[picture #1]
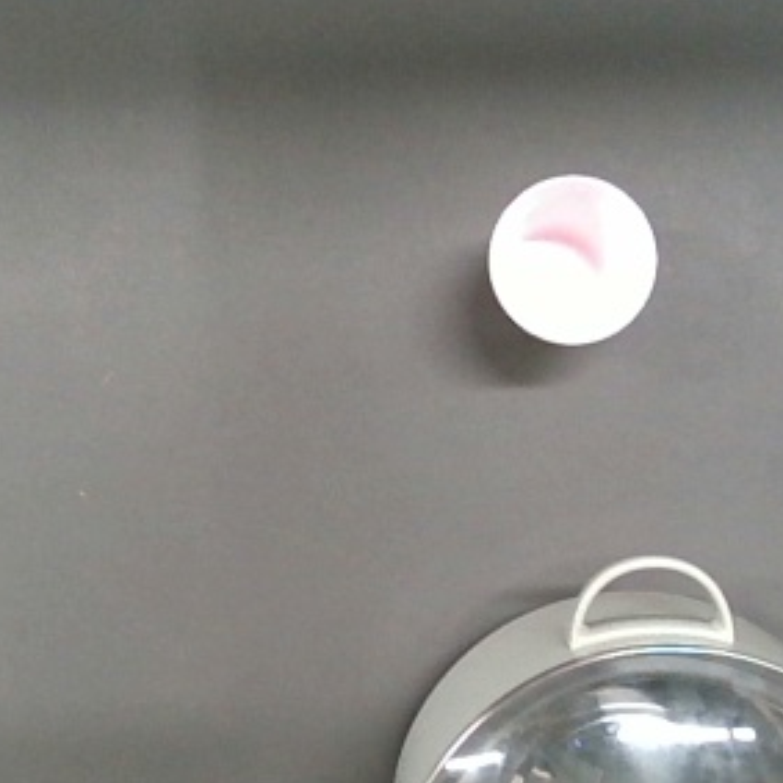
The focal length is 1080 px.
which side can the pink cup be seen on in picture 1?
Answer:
right
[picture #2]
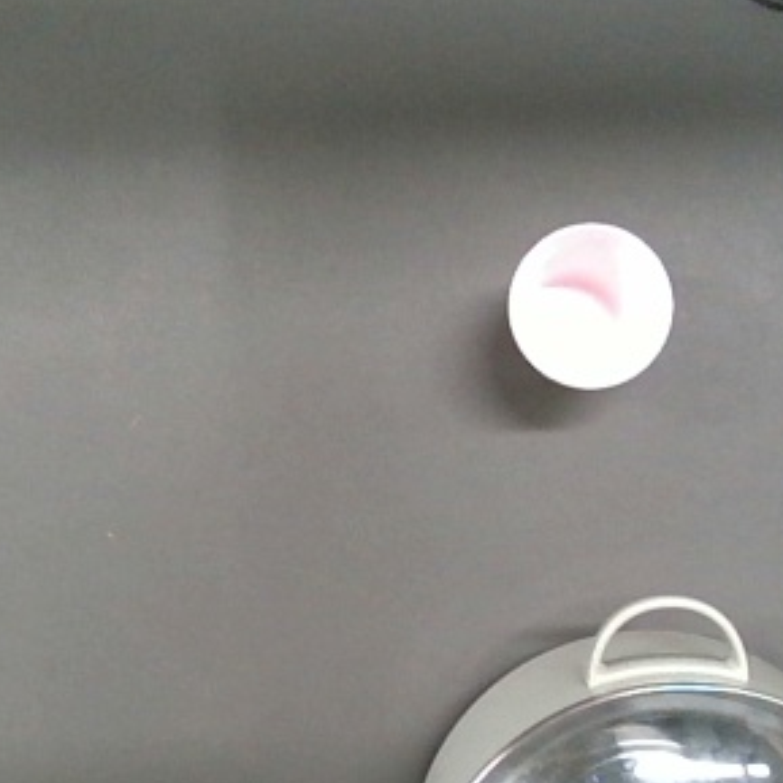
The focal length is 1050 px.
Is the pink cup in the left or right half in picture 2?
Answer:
right
